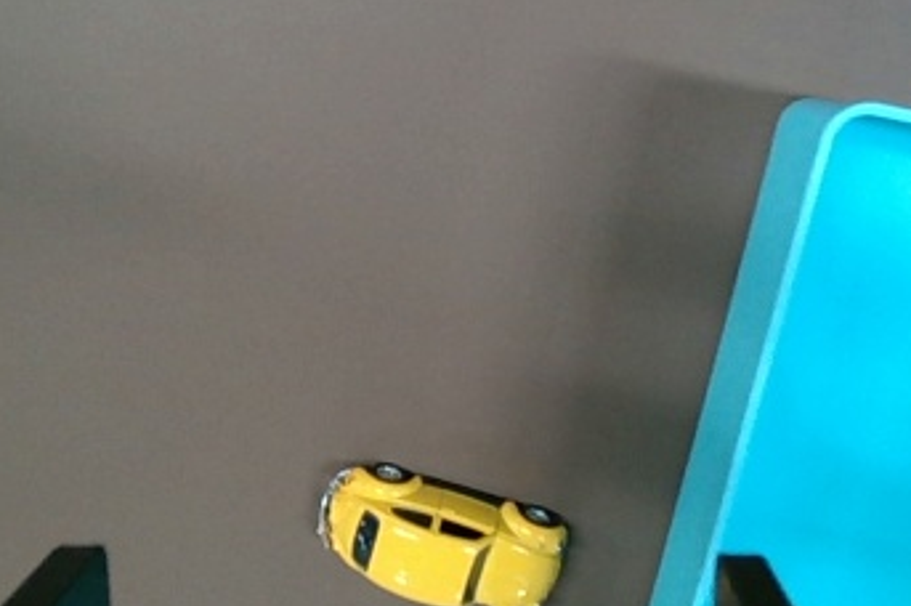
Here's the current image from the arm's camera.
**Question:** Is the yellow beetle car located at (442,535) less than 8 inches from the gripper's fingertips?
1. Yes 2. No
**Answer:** 2. No

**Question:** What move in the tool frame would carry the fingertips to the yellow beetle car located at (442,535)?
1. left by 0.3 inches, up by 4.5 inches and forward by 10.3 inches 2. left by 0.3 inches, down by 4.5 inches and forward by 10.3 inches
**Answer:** 2. left by 0.3 inches, down by 4.5 inches and forward by 10.3 inches

